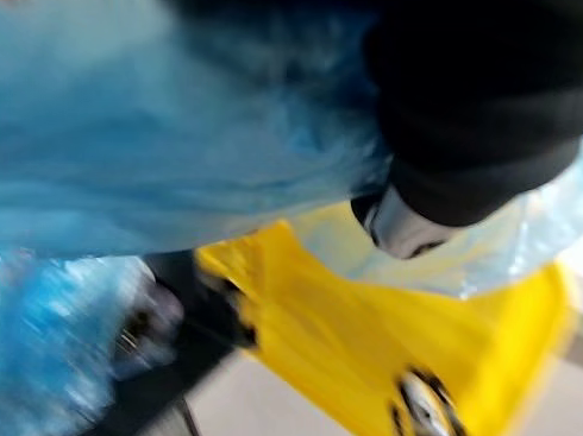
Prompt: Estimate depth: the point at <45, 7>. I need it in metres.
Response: Roughly 0.083 m.

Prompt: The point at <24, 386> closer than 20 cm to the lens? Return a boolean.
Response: False

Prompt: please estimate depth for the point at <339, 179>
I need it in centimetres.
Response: Roughly 9.6 cm from the viewpoint.

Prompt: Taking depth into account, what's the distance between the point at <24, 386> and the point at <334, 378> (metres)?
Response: The distance is about 0.277 m.

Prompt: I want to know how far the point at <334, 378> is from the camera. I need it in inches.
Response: About 15.3 in.

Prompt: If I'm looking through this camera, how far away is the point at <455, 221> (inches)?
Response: It's about 3.0 in away.

